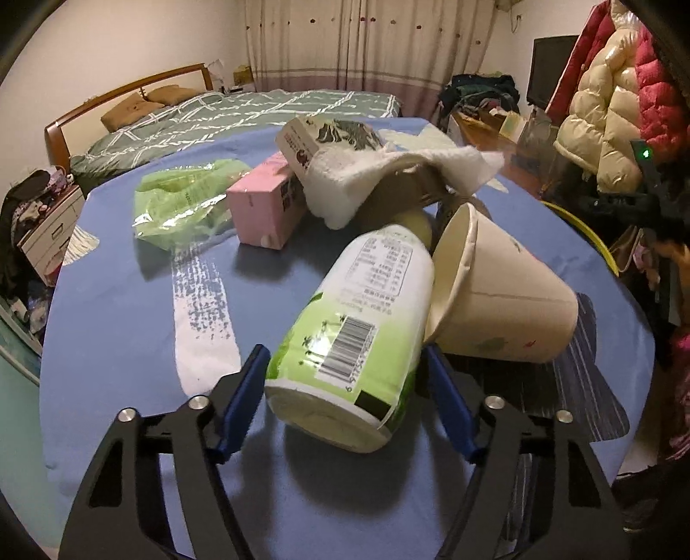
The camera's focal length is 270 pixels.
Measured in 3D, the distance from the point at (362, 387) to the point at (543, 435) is 6.2 cm.
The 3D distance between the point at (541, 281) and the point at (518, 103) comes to 253.2 cm.
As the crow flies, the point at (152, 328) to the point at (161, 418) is 11.0 cm.
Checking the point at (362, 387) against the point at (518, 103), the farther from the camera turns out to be the point at (518, 103).
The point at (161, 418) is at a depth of 6.2 cm.
